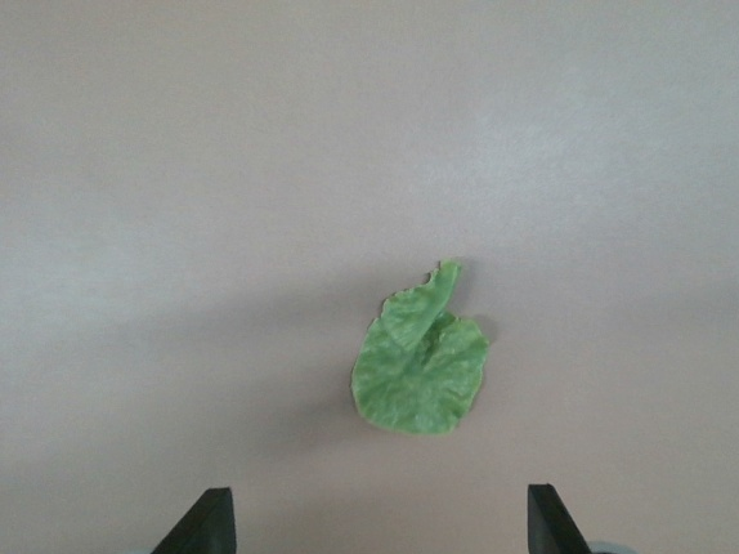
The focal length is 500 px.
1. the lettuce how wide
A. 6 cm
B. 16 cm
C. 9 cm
C
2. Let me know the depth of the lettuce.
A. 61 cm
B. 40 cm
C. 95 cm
B
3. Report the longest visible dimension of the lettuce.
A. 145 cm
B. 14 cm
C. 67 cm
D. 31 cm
B
